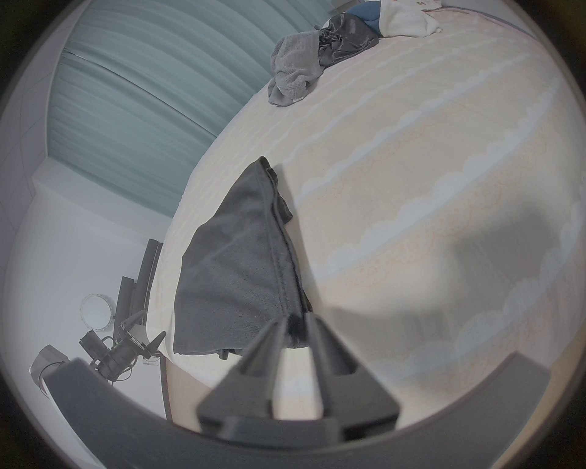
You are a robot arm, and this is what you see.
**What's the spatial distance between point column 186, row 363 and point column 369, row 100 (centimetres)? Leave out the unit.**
49.3

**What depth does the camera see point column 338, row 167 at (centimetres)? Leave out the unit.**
13.9

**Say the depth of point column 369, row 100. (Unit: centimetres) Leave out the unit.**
14.2

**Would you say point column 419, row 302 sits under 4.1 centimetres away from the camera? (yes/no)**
No

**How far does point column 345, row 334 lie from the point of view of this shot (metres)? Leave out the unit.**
0.086

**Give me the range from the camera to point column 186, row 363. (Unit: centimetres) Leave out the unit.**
20.4

